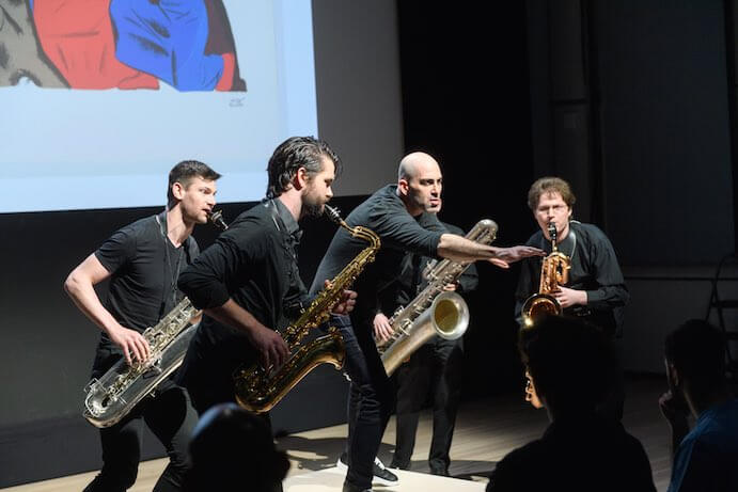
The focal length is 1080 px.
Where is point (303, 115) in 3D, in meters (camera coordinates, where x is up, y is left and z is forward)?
(0.79, 0.39, 6.56)

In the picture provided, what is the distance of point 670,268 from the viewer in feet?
27.8

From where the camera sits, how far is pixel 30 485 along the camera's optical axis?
5.79 metres

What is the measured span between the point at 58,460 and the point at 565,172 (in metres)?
4.50

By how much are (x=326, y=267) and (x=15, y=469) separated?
2.23 meters

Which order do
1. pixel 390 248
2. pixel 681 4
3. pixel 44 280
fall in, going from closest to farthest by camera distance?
pixel 390 248, pixel 44 280, pixel 681 4

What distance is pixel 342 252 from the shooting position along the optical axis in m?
4.73

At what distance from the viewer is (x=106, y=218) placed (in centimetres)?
618

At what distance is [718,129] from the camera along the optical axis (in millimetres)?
8375

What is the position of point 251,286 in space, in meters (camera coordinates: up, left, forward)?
(-0.13, 0.39, 3.58)

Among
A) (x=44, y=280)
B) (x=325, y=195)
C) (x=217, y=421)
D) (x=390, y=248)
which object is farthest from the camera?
(x=44, y=280)

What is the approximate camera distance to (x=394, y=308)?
567cm

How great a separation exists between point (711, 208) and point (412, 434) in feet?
13.3

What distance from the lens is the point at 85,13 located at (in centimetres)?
580

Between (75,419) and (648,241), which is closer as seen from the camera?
(75,419)

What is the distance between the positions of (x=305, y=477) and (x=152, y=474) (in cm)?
110

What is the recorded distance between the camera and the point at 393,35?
7320mm

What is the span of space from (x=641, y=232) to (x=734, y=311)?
1213 mm

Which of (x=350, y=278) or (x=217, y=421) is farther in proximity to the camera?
(x=350, y=278)

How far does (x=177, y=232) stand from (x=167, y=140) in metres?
1.84

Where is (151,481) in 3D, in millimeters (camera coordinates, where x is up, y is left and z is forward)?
(-1231, 1136, 5652)

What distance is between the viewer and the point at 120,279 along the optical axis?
423 centimetres

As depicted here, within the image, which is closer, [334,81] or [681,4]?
[334,81]
